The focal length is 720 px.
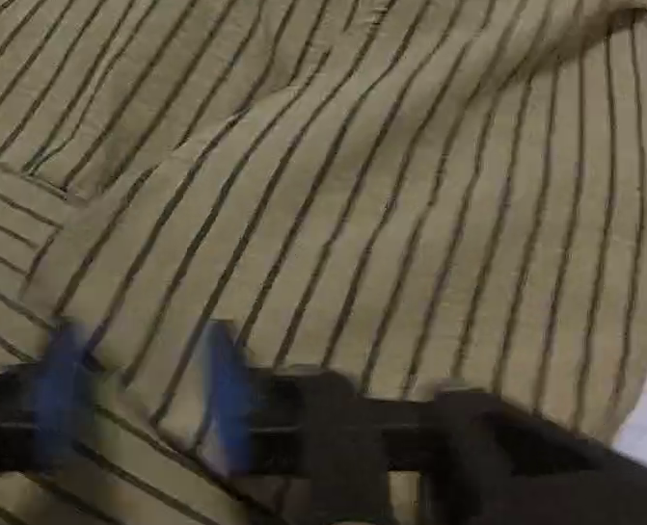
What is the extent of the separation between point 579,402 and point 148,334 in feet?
0.395

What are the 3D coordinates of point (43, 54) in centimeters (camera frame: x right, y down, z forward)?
(-9.2, -6.9, 22.0)

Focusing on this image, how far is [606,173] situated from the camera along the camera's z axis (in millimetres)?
227

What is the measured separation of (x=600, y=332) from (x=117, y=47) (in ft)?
0.584

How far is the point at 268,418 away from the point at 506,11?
0.671 ft

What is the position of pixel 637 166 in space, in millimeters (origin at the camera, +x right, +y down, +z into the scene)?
(110, -29, 231)

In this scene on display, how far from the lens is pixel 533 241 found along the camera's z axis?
0.211 meters

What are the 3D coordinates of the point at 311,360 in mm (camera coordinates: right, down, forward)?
(-2, 25, 185)

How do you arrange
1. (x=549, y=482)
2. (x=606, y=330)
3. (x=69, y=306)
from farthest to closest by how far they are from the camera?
1. (x=606, y=330)
2. (x=69, y=306)
3. (x=549, y=482)

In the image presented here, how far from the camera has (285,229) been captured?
0.200 metres

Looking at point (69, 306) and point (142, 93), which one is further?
point (142, 93)

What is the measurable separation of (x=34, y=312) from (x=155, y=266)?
0.034 m

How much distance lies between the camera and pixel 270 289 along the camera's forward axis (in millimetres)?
192

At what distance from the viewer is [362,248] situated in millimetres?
202

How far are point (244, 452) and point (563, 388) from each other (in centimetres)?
12.7

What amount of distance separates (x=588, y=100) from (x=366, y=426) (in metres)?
0.192

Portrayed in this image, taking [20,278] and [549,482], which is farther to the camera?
[20,278]

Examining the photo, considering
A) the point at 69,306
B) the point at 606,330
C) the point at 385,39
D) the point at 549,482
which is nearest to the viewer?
the point at 549,482

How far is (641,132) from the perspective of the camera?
0.787ft

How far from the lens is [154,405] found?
0.567ft

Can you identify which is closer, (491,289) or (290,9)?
(491,289)

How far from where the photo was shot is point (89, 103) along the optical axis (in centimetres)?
21.3

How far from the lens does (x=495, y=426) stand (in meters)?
0.092
